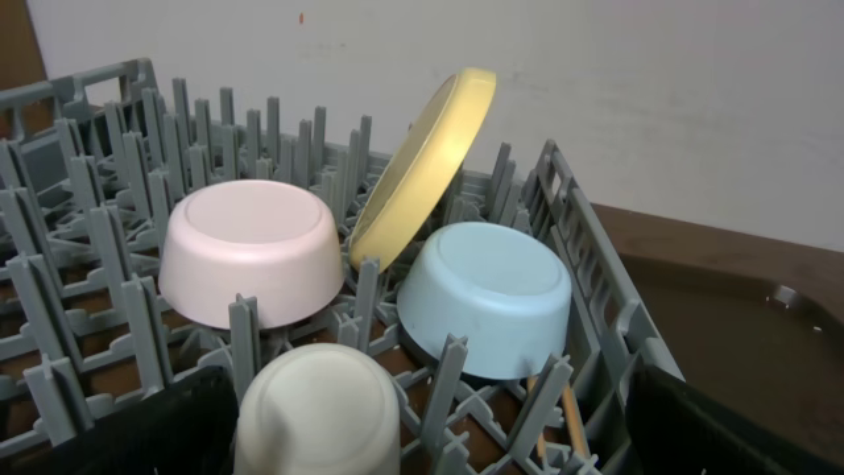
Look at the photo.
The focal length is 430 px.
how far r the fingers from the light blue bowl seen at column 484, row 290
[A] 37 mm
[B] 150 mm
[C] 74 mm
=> [B]
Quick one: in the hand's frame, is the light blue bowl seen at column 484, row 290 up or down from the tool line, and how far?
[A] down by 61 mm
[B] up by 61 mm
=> [A]
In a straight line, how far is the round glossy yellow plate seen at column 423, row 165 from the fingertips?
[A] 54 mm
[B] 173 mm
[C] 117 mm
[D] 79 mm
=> [B]
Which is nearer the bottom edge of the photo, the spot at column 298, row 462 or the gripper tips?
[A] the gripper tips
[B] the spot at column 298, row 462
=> [B]
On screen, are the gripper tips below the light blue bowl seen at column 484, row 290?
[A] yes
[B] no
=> [A]
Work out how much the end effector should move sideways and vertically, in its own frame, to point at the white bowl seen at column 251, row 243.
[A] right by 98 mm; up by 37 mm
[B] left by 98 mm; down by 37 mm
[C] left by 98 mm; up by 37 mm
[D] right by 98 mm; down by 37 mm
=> [B]
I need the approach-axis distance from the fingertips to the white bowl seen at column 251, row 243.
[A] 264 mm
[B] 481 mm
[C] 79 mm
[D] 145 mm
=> [D]
